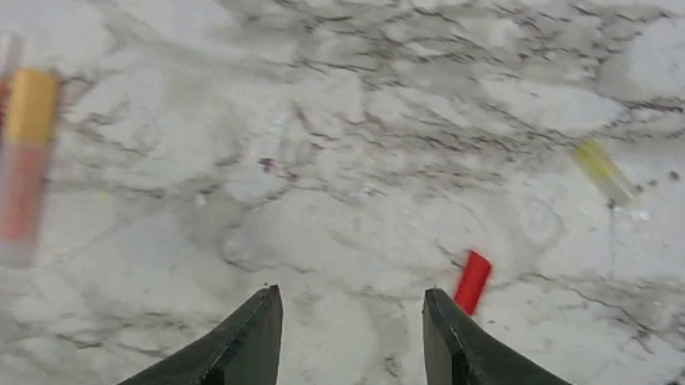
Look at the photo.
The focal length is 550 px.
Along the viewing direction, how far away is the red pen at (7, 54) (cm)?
34 cm

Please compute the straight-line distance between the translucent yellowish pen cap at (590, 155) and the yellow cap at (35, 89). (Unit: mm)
321 mm

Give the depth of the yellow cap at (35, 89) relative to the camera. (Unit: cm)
32 cm

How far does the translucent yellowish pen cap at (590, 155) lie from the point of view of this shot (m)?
0.30 m

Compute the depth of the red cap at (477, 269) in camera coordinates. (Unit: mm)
298 mm

